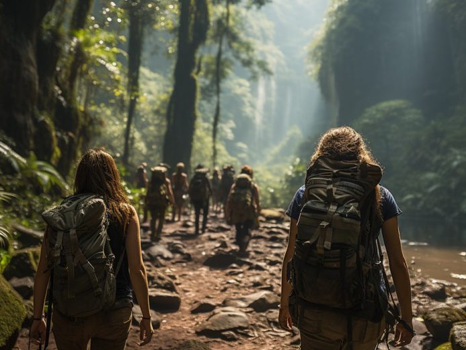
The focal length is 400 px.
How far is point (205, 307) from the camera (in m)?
6.16
